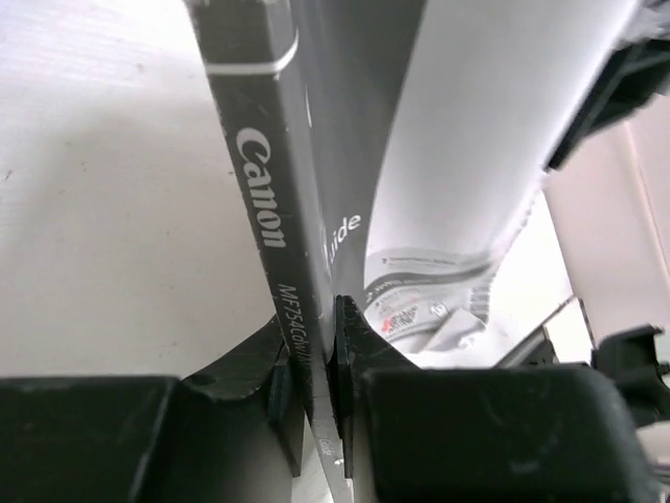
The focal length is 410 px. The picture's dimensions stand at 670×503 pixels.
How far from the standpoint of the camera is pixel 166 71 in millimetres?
237

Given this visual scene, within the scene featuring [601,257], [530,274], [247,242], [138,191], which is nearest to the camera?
[138,191]

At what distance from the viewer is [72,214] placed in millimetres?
185

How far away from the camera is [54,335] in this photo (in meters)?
0.169

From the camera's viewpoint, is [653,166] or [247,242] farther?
[653,166]

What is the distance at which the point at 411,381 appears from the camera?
1.31 inches

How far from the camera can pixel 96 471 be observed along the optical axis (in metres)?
0.029

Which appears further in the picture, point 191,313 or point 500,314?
point 500,314

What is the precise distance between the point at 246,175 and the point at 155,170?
0.584ft

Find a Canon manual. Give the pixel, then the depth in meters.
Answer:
(274, 210), 0.069 meters

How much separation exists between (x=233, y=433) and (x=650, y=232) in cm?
78.2

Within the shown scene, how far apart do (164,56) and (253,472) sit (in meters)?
0.250

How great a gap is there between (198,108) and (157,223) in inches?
3.17

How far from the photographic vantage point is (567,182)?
703 mm

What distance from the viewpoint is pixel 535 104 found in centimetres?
14.1

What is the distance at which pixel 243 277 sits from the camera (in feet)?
0.793

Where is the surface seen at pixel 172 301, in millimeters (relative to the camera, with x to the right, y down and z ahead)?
(-84, 22, 208)

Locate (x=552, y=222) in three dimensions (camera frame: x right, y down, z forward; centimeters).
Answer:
(37.8, -6.1, 71.8)
